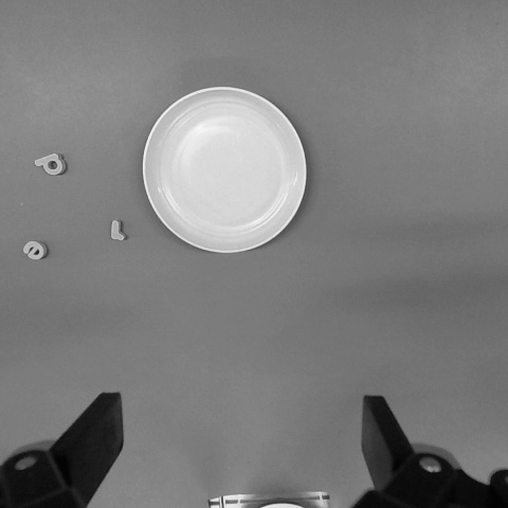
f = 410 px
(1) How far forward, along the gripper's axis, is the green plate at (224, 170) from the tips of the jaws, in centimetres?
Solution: 37 cm along the approach axis.
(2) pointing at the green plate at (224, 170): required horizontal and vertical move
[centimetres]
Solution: Move the gripper 5 cm left and 12 cm up.
